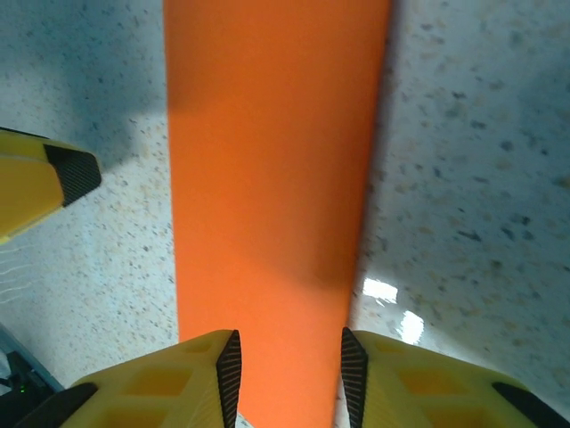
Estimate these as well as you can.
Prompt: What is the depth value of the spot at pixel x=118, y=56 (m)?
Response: Somewhere near 0.165 m.

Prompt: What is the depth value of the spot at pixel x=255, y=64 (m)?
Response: Somewhere near 0.116 m.

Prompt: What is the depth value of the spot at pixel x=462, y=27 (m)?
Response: Somewhere near 0.078 m.

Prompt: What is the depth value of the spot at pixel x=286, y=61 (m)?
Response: Somewhere near 0.108 m.

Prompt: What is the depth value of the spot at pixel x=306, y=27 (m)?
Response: Somewhere near 0.101 m.

